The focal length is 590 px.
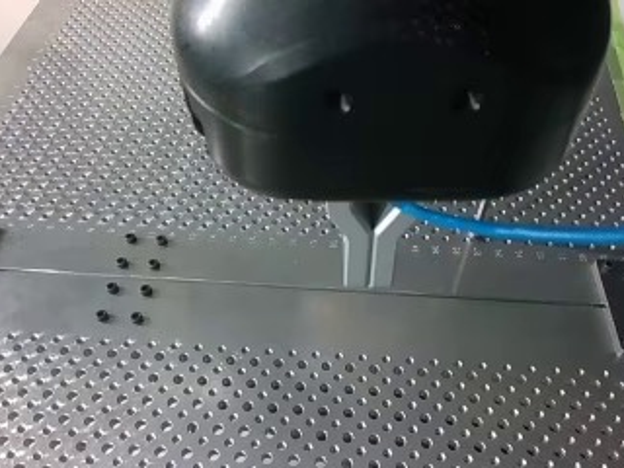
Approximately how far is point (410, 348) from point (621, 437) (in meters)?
0.173

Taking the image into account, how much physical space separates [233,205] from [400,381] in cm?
25.3

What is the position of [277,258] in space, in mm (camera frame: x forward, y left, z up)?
(566, 33, -23)

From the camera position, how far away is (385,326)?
20.30 inches

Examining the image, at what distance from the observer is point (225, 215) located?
0.603 m

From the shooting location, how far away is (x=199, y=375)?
484mm

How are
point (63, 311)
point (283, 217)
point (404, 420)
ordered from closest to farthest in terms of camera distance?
point (404, 420), point (63, 311), point (283, 217)

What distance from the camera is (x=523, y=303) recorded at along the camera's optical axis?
0.533 m

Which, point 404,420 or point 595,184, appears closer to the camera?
point 404,420

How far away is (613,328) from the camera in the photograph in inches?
20.12

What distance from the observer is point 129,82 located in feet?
2.471

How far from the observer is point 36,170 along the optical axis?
2.119 ft

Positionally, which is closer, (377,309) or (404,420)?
(404,420)

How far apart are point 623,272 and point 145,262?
0.448 m

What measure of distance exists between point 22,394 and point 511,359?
15.79 inches

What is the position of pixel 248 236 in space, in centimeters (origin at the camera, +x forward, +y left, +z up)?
(58.5, 6.2, -0.3)

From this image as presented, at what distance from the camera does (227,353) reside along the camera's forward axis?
498mm

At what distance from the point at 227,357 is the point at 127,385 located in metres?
0.081

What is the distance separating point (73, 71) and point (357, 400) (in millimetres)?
564

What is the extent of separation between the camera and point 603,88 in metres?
0.748

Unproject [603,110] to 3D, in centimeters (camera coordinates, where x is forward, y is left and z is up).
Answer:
(71.7, -35.2, 14.9)

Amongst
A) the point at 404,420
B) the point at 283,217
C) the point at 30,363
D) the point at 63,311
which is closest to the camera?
the point at 404,420
